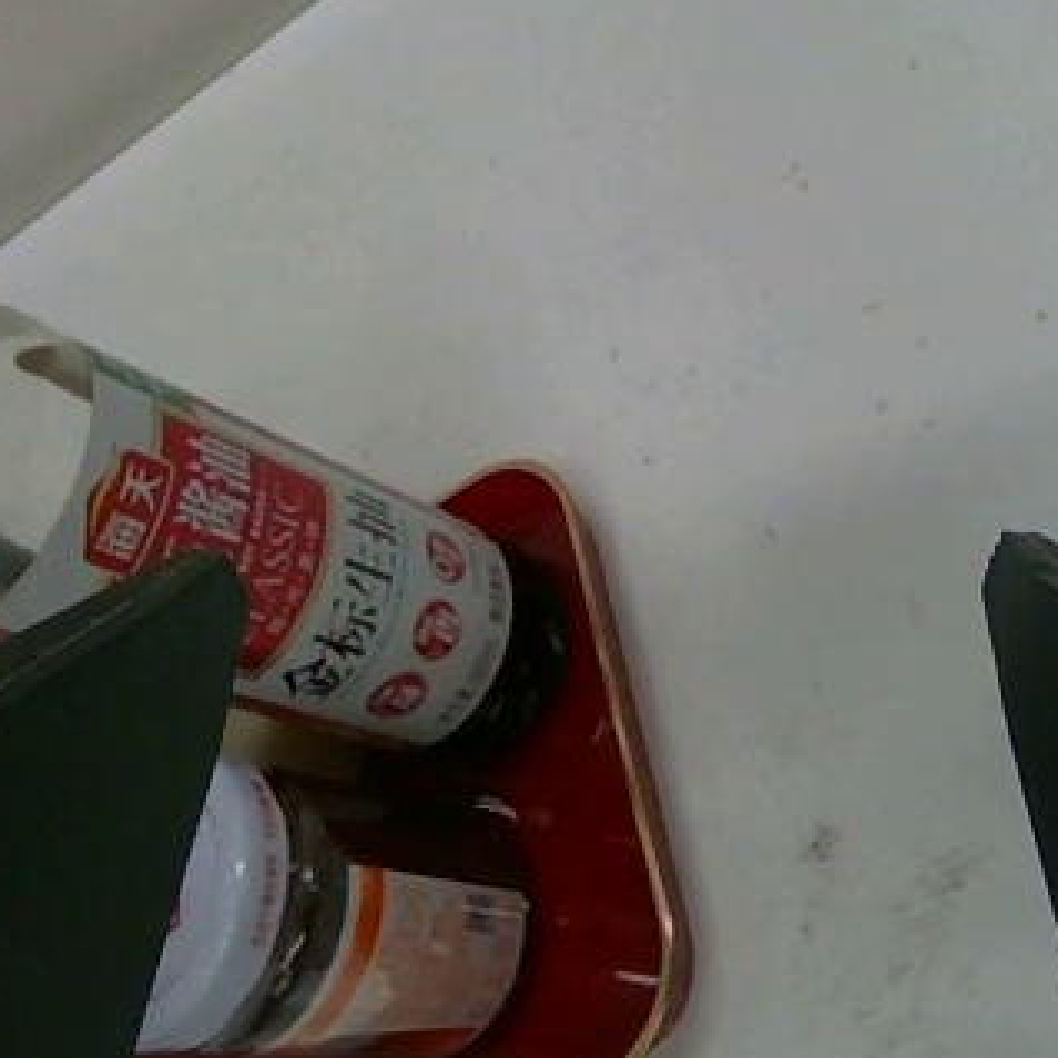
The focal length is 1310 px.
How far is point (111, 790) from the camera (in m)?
0.11
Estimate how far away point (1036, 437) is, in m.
0.31
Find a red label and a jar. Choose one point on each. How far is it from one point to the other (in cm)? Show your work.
Red label: at (207, 490), depth ≈ 27.0 cm
Jar: at (341, 923), depth ≈ 27.8 cm
Offset in the image plane ≈ 9.6 cm
Depth offset = 27.8 - 27.0 = 0.8 cm
Total distance = √(offset in the image plane² + depth offset²) = √(9.6² + 0.8²) = 9.6 cm
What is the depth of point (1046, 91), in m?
0.35
